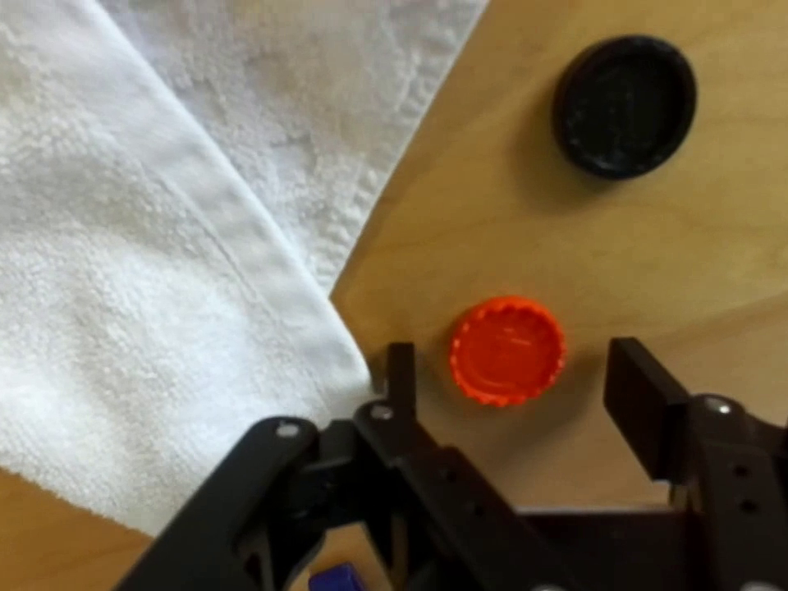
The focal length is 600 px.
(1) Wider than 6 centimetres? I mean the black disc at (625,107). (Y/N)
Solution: N
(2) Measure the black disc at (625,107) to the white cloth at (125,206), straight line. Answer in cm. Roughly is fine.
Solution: 11 centimetres
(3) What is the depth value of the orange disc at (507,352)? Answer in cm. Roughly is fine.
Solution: 16 centimetres
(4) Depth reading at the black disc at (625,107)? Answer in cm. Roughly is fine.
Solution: 13 centimetres
